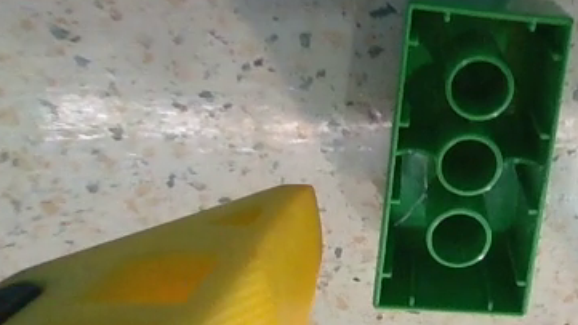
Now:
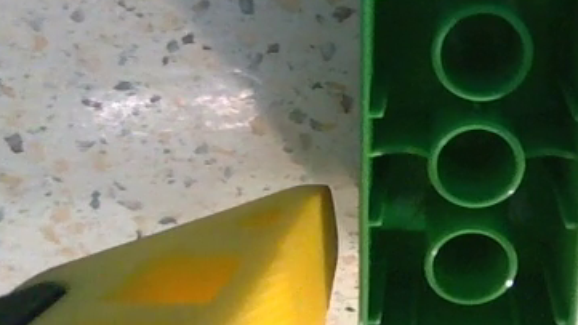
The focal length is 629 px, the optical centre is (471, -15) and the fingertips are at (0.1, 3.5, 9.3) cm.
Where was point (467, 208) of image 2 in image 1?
[460, 195]
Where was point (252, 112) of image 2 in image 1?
[299, 120]
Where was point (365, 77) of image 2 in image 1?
[399, 98]
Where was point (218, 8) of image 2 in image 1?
[283, 41]
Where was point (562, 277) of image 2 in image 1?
[523, 249]
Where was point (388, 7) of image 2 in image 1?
[417, 51]
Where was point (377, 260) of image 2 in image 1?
[392, 229]
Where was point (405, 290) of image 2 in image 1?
[406, 259]
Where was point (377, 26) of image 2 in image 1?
[408, 64]
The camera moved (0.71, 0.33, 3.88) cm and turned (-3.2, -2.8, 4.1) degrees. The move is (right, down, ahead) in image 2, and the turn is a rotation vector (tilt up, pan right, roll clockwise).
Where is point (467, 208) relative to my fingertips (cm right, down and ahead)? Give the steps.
In image 1: (460, 195)
Lens distortion: small
Corrected for the turn = (460, 195) rotated by (3.2, 2.8, -4.1) degrees = (504, 156)
Disparity in y = 156 - 208 = -52 px
Pixels from centre = 156 - (-15) = 171 px
Depth = (focal length * move down - pixels from centre * move ahead) / disparity = (629 * 0.33 - 171 * 3.88) / (-52) = (207.57 - 663.48) / (-52) = -455.91 / (-52) = 8.8 cm
Right of the camera = (x - centre x) * depth / focal length = (467 - 471) * 8.8 / 629 = -0.1 cm
Down from the camera = (y - centre y) * depth / focal length = (208 - (-15)) * 8.8 / 629 = 3.1 cm
From the fingertips = (right, down, depth) - fingertips = (-0.1, 3.1, 8.8) - (0.1, 3.5, 9.3) = (-0.2, -0.4, -0.5) cm
If I closed now, would that point be between the fingertips? yes
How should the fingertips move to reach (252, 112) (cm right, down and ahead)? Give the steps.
In image 1: (299, 120)
Lens distortion: small
Corrected for the turn = (299, 120) rotated by (3.2, 2.8, -4.1) degrees = (342, 93)
Disparity in x = 342 - 252 = 90 px
Pixels from centre = 342 - 471 = -129 px
Depth = (focal length * move right - pixels from centre * move ahead) / disparity = (629 * 0.71 - (-129) * 3.88) / 90 = (446.59 - (-500.52)) / 90 = 947.11 / 90 = 10.5 cm
Right of the camera = (x - centre x) * depth / focal length = (252 - 471) * 10.5 / 629 = -3.7 cm
Down from the camera = (y - centre y) * depth / focal length = (112 - (-15)) * 10.5 / 629 = 2.1 cm
From the fingertips = (right, down, depth) - fingertips = (-3.7, 2.1, 10.5) - (0.1, 3.5, 9.3) = (-3.8, -1.4, 1.2) cm
If I closed now, would that point be between the fingertips? no
